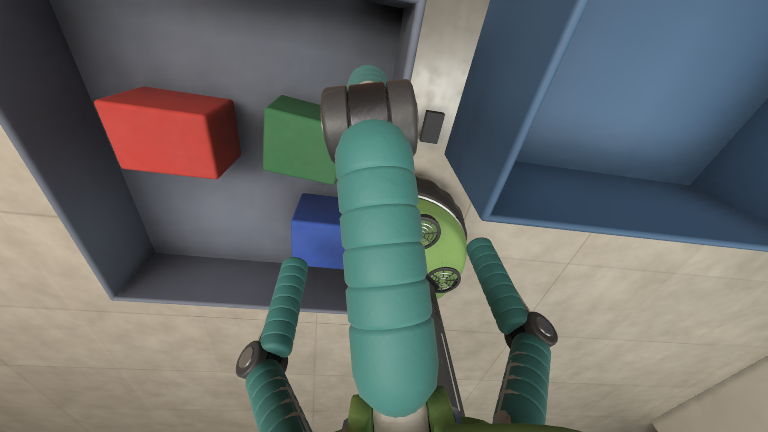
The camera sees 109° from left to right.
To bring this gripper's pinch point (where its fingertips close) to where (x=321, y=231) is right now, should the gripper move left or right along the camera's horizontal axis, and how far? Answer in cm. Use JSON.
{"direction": "left", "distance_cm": 4.0}

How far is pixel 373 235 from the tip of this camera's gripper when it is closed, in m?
0.092

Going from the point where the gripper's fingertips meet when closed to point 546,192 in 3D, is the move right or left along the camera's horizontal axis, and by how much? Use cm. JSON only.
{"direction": "right", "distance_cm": 9.4}

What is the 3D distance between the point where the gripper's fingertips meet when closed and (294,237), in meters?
0.076

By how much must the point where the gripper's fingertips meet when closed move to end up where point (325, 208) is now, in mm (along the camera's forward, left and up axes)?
(57, 39, 4)

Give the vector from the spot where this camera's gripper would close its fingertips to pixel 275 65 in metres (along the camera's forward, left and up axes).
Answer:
(0.022, 0.060, 0.083)

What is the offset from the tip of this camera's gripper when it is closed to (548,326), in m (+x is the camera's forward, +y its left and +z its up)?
(-0.021, -0.068, -0.046)

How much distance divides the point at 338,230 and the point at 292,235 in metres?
0.030

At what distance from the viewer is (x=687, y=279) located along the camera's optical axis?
145.4 cm

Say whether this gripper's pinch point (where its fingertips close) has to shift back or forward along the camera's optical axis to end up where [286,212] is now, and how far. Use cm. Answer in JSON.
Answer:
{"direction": "forward", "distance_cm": 7.9}

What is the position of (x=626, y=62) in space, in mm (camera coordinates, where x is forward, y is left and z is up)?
(161, -142, 90)

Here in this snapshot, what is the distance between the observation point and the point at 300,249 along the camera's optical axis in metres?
0.186

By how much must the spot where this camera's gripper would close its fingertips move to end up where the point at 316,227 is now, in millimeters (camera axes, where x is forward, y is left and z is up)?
(43, 42, -9)

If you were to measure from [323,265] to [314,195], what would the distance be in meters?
0.051

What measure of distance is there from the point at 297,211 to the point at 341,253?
41 mm

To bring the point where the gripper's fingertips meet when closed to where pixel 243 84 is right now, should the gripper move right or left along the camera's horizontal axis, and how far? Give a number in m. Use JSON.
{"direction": "left", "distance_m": 0.080}

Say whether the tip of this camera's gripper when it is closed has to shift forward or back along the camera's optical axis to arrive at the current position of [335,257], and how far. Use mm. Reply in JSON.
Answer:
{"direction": "forward", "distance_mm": 59}

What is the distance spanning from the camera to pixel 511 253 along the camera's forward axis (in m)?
1.290

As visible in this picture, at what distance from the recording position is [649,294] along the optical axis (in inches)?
59.65

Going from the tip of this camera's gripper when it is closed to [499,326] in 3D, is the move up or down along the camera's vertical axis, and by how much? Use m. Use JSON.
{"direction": "down", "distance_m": 0.048}
